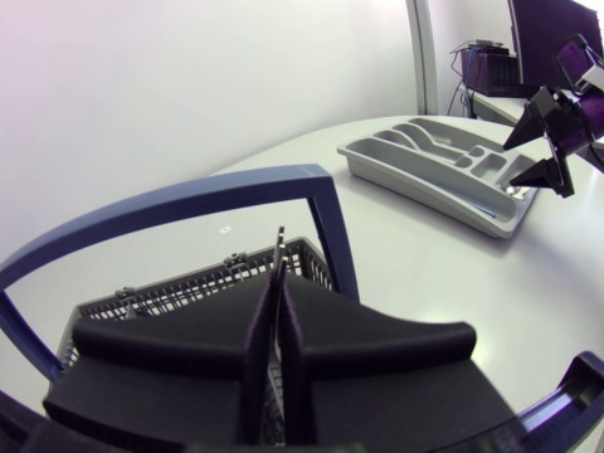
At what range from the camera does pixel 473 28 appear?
4.511ft

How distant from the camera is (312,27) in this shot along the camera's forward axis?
719 mm

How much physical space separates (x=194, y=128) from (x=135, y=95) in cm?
17.3

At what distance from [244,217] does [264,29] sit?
1.744 feet

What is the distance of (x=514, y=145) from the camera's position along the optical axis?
33.9 centimetres

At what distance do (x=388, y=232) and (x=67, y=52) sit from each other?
71.4 cm

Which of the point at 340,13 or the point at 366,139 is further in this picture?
the point at 340,13

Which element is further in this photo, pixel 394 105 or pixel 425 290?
pixel 394 105

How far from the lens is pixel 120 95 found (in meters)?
0.485

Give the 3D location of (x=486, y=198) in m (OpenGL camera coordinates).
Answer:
(0.297, 0.039, -0.388)

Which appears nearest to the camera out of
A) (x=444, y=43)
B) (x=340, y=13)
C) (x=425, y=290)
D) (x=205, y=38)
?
(x=425, y=290)

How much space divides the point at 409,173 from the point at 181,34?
0.591 m

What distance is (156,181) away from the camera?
2.044 feet

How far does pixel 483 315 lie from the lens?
25.6 centimetres

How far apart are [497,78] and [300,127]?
3.134 feet

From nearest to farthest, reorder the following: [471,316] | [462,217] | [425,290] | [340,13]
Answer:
[471,316]
[425,290]
[462,217]
[340,13]

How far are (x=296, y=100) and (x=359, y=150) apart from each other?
0.343 m

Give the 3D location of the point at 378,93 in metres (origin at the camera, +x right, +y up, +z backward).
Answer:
(0.307, 0.509, -1.001)

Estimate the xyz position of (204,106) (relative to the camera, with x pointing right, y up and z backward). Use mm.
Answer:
(-237, 295, -627)

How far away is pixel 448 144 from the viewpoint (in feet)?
1.957

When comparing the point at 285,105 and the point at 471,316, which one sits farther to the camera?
the point at 285,105

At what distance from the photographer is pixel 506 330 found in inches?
9.09

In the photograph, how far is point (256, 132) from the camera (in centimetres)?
74.9
